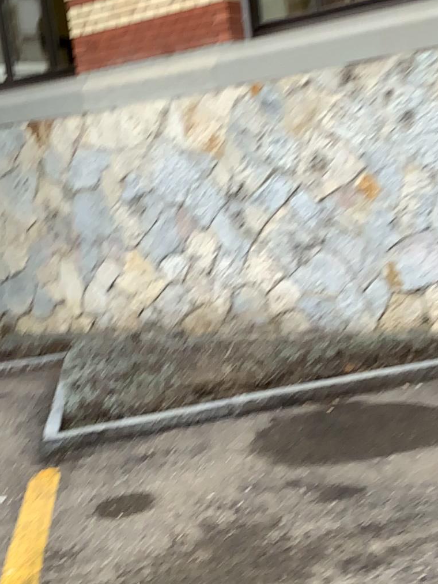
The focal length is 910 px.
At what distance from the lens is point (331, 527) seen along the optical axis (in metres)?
3.29

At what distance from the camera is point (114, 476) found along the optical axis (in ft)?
13.9

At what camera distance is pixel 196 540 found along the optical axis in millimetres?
3393

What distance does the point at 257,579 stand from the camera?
2989 millimetres

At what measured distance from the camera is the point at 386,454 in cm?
393

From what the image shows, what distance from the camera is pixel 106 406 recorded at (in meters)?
4.97

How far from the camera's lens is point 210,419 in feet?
15.7
